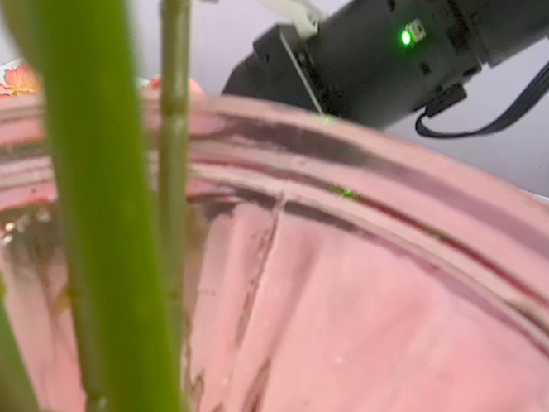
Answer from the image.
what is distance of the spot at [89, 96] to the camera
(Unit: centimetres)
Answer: 3.7cm.
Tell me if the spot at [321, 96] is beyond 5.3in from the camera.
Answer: Yes.
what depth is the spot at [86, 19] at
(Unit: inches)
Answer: 1.4in.
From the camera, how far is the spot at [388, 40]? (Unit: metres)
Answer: 0.267m.
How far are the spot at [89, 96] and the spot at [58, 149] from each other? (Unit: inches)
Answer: 0.2in.
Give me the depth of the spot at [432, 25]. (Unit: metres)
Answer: 0.262m.
